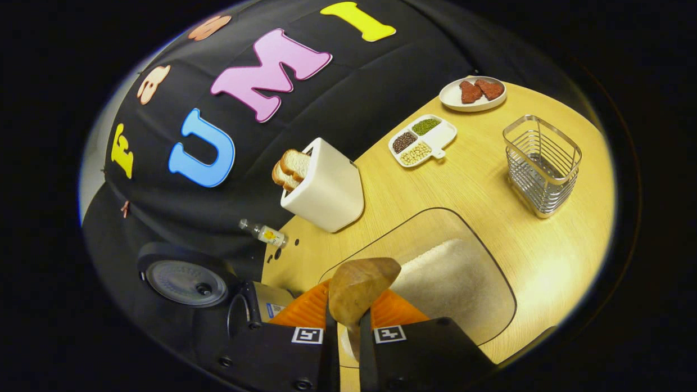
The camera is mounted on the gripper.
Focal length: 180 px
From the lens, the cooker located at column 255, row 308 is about 22.7 centimetres away.
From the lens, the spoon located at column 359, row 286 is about 8.3 centimetres away.
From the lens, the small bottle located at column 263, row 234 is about 58.9 centimetres away.
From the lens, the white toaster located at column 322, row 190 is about 33.9 centimetres away.
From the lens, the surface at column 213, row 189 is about 60.2 centimetres away.
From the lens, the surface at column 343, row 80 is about 48.0 centimetres away.
